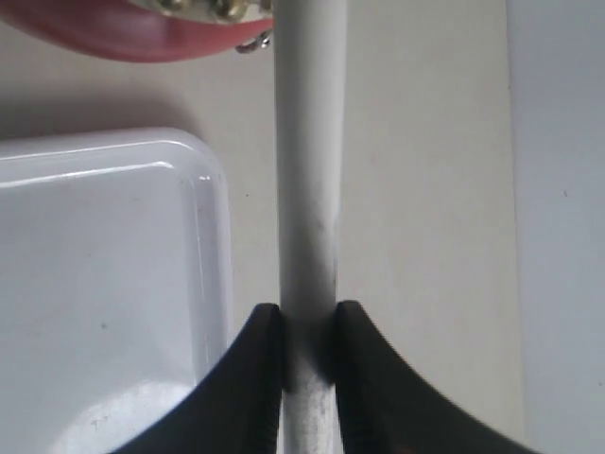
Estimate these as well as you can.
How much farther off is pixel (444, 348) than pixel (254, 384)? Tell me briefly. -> How much farther pixel (444, 348) is than pixel (254, 384) from the camera: 34.8 cm.
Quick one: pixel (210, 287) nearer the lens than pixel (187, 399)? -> No
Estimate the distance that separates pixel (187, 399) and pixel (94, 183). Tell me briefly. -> As the crow flies, pixel (187, 399) to pixel (94, 183) is 13.9 cm.
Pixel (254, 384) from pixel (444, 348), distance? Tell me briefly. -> Pixel (444, 348) lies at a distance from pixel (254, 384) of about 38.7 cm.
